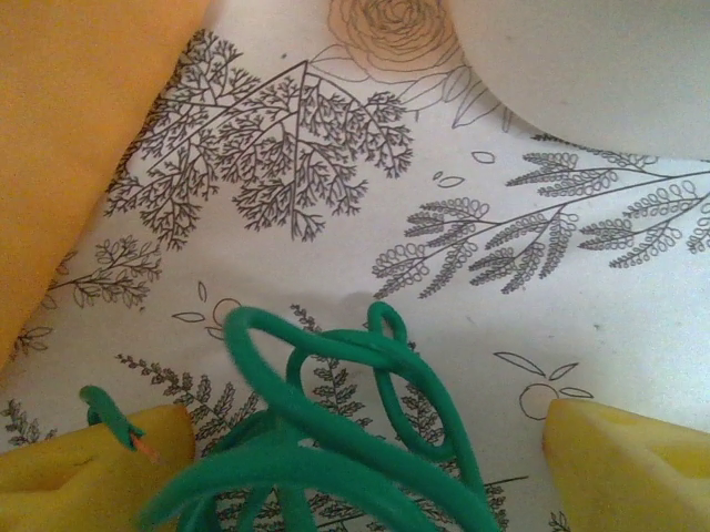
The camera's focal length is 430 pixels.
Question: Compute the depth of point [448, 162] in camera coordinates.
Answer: 10.5 cm

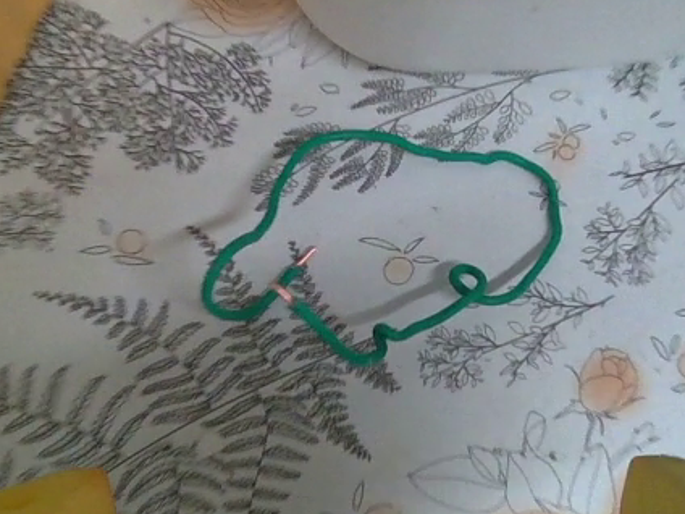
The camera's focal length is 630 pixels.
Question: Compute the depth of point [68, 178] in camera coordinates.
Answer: 17.5 cm

